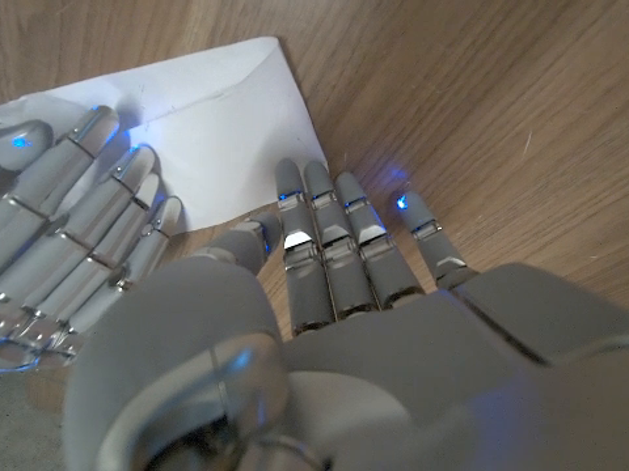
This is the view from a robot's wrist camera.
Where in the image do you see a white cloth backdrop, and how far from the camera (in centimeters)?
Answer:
Can't see any white cloth backdrop
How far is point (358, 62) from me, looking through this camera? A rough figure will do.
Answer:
Approximately 14 cm
